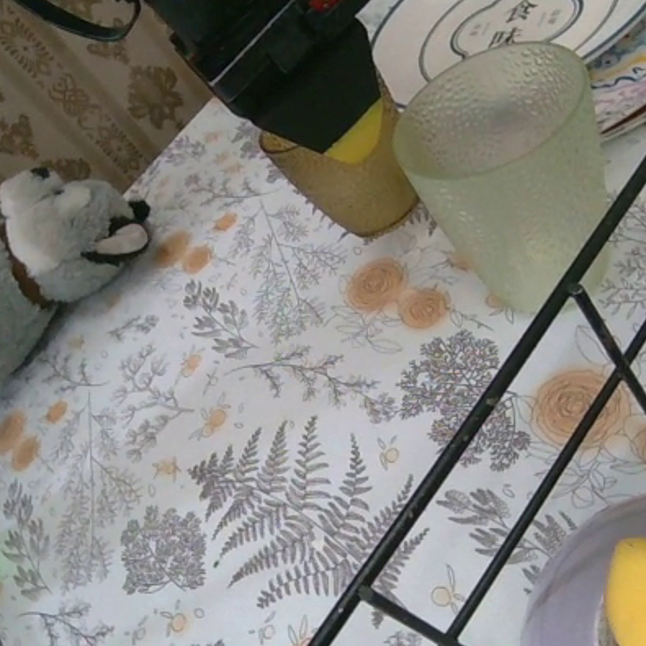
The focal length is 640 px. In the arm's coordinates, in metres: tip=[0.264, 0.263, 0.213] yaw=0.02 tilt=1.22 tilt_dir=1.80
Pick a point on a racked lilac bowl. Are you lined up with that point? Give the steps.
Racked lilac bowl: at (563, 601)
Spot straight below the gripper: below the picture
Offset right in the picture ≈ 0.021 m
Offset up in the picture ≈ 0.025 m
Picture right, in the arm's axes = (cos(yaw), sin(yaw)) = (cos(0.02), sin(0.02)) = (1.000, 0.020)
Picture up, in the arm's axes = (-sin(yaw), cos(yaw)) = (-0.020, 1.000)
Move = offset right × picture right + offset up × picture up = 0.021 × (1.000, 0.020) + 0.025 × (-0.020, 1.000) = (0.021, 0.025) m
Goal = tip + move = (0.264, 0.263) + (0.021, 0.025) = (0.285, 0.288) m
Length of the move = √(0.021² + 0.025²) = 0.033 m
Lined up (within 0.02 m)? 0.033 ≥ 0.02, so no
